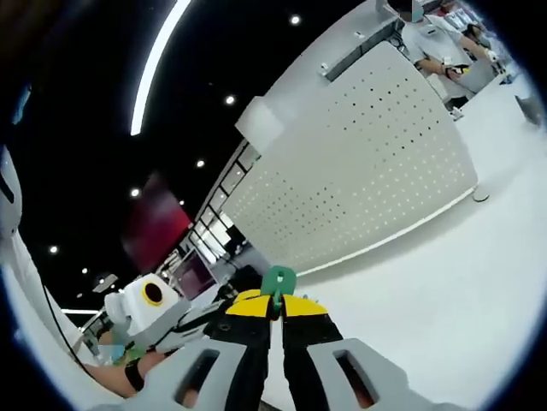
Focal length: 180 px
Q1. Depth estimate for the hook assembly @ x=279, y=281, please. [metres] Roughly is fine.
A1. Around 0.13 metres.

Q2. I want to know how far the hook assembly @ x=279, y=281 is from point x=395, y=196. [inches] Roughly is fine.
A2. Straight line: 14 inches.

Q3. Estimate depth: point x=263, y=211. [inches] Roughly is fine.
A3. Roughly 22 inches from the viewpoint.

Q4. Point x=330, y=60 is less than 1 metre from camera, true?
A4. No.

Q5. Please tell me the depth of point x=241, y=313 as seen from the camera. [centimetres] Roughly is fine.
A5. Maybe 8 centimetres.

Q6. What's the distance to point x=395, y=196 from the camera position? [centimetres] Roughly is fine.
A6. The depth is 34 centimetres.

